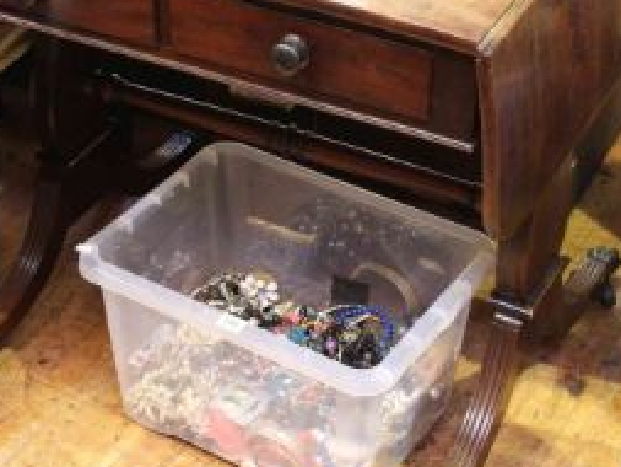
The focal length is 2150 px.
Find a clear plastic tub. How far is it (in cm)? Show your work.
Pixel: (261, 364)
Opposite edges: (89, 242), (447, 389)
Size in pixels = √((447 - 89)² + (389 - 242)²) = 387 px
Actual size ≈ 49.5 cm
Distance = focal length · actual size / size in pixels = 2150 · 49.5 / 387 = 275.0 cm
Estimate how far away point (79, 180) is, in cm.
297.3
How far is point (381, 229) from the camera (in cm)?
285.2
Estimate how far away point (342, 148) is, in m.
2.782
